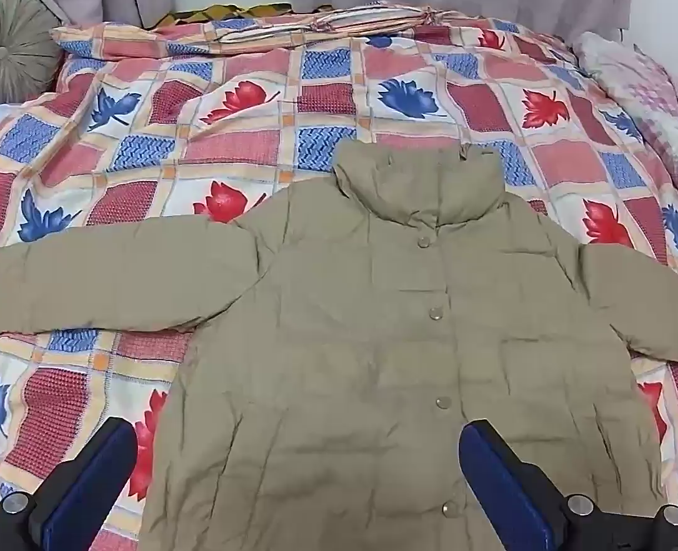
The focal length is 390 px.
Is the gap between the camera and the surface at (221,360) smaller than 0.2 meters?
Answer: No
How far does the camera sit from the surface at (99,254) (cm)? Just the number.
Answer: 42.9
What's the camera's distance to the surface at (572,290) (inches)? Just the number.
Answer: 17.1
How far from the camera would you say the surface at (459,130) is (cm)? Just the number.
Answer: 61.3
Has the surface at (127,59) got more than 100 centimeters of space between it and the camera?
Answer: No
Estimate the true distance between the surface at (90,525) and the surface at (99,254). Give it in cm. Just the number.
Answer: 45.1
